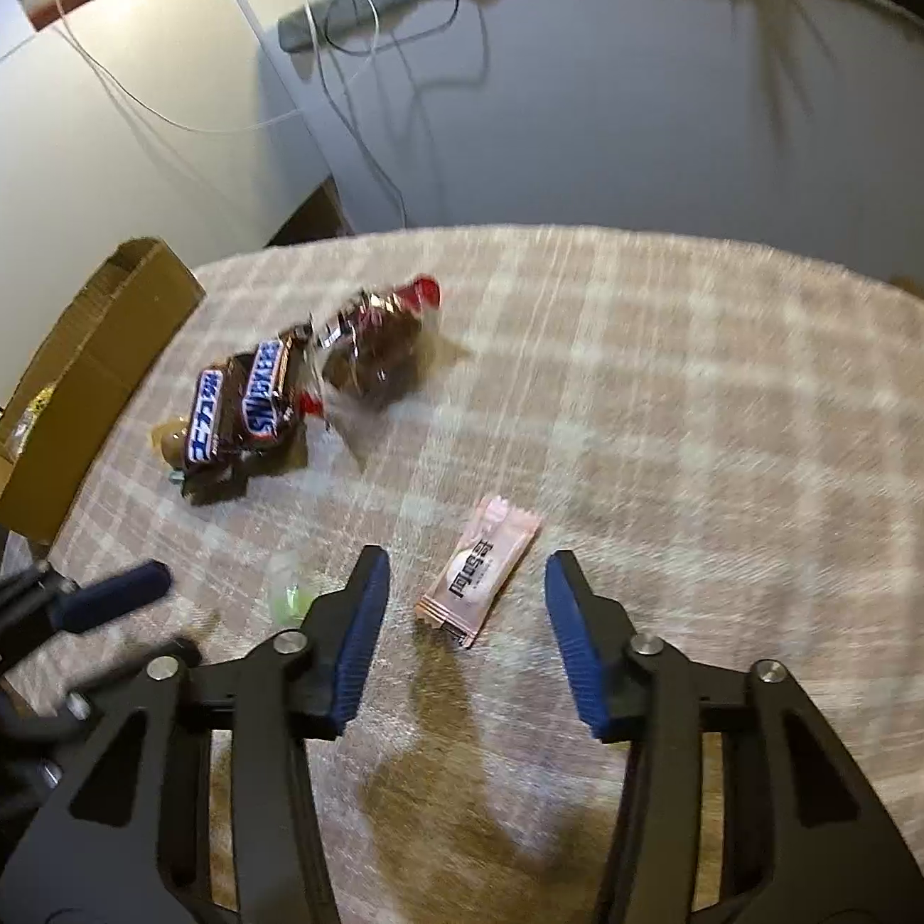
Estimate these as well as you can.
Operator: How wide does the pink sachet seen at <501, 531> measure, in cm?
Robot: Around 2.0 centimeters
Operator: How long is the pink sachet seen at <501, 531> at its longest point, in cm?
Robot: Around 4.7 centimeters
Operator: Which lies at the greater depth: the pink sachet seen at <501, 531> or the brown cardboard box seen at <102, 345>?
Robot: The brown cardboard box
